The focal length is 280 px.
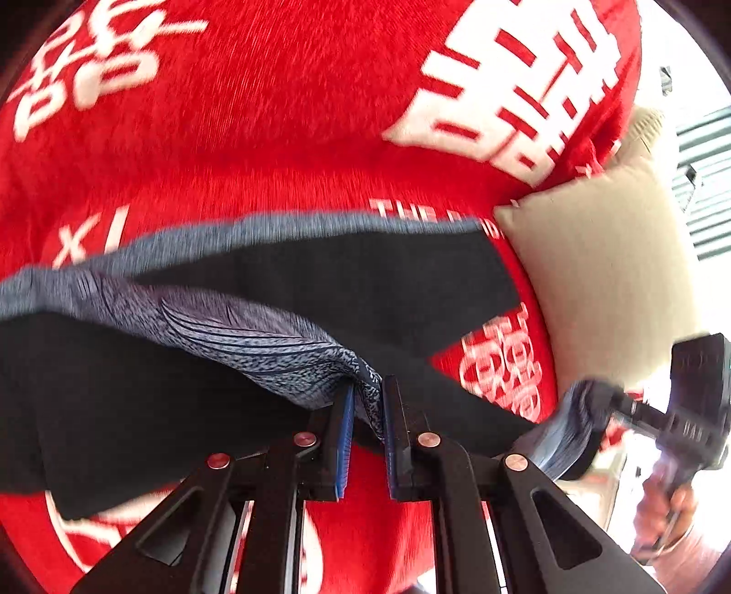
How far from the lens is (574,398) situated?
143 mm

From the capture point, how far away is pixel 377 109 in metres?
0.186

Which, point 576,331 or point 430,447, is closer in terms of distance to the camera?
point 430,447

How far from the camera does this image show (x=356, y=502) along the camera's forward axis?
0.187 metres

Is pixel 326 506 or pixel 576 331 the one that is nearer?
pixel 326 506

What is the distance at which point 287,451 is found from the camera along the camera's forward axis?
0.243 feet

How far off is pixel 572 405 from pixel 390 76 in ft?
0.864

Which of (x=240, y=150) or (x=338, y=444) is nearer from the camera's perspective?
(x=338, y=444)

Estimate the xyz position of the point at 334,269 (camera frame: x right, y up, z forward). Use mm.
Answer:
(-27, 36, 234)

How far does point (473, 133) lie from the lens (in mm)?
239

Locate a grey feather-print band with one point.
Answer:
(256, 338)

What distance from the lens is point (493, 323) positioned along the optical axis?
315 mm

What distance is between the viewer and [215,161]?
185 millimetres

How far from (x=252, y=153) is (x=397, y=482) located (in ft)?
0.784

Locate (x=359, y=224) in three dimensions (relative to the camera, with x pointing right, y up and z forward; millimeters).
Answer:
(-7, 83, 258)

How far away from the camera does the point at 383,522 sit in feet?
0.623

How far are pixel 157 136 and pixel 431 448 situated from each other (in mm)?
240

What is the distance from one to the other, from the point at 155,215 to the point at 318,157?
0.150m
